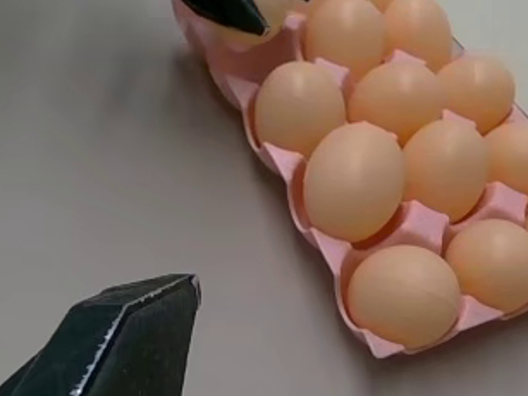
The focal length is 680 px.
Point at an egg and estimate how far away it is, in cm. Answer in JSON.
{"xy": [405, 290], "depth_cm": 25.4}
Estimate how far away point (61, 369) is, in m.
0.065
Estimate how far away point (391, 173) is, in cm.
27.3
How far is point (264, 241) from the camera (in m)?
0.314
